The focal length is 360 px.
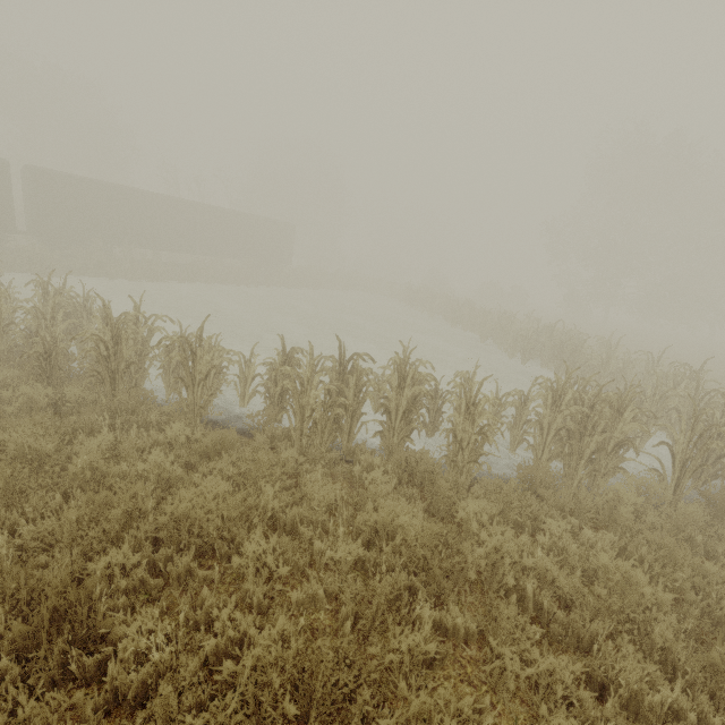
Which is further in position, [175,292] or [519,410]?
[175,292]

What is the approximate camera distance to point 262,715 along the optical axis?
8.31 ft

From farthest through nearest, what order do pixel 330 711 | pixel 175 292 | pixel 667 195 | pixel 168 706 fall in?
pixel 667 195 > pixel 175 292 > pixel 330 711 > pixel 168 706

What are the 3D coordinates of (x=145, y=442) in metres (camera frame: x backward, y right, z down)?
(-5.18, -3.10, 1.14)

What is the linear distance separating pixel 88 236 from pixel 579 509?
2853 cm

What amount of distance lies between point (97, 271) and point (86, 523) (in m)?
23.6

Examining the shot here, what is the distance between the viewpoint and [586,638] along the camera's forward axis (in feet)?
11.2

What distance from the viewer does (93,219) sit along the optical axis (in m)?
22.6

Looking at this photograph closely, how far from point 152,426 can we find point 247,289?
23885 millimetres

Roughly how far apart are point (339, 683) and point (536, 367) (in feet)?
50.2

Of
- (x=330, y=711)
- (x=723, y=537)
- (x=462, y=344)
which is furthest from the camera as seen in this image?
(x=462, y=344)

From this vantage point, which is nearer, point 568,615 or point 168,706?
point 168,706

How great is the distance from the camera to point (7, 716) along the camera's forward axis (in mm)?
2361

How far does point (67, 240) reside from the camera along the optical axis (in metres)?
24.0

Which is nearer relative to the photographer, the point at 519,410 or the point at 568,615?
the point at 568,615

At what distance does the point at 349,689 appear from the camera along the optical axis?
8.61ft

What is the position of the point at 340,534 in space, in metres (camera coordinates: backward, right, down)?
(-4.08, -0.25, 1.93)

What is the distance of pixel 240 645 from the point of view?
117 inches

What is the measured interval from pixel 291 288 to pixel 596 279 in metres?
26.3

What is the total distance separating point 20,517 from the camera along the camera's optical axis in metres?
3.76
